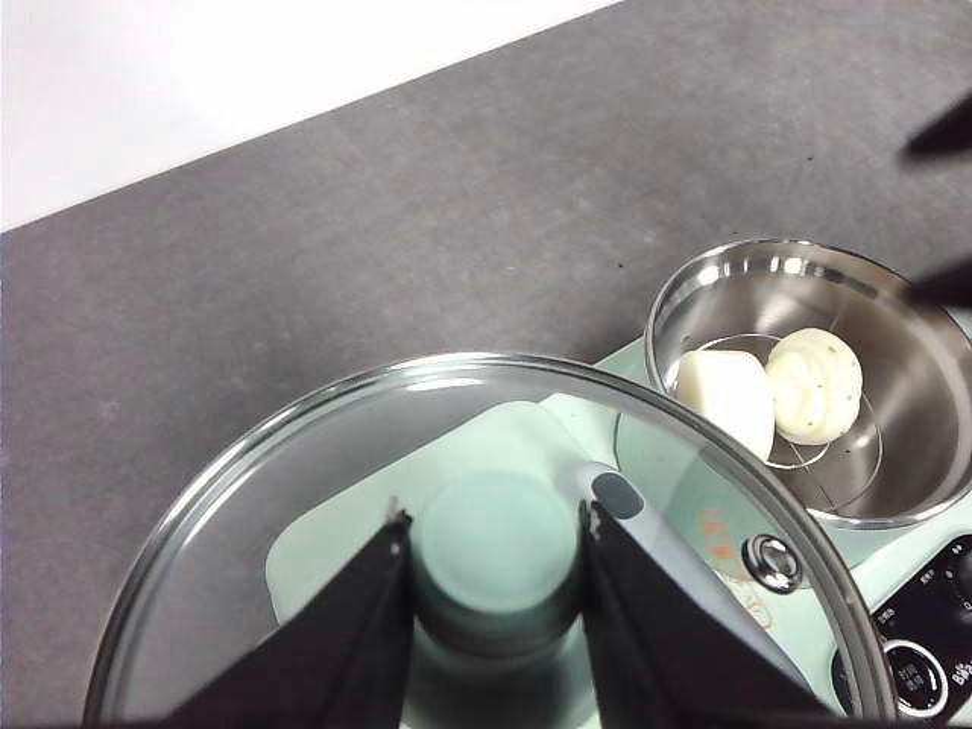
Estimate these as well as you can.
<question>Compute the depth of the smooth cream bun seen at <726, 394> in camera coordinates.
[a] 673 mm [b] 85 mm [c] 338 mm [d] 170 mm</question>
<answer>c</answer>
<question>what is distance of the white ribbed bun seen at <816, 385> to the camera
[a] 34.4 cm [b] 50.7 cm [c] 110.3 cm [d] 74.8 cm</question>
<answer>a</answer>
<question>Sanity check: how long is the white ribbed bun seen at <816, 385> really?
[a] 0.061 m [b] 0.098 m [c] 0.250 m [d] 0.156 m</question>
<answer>a</answer>
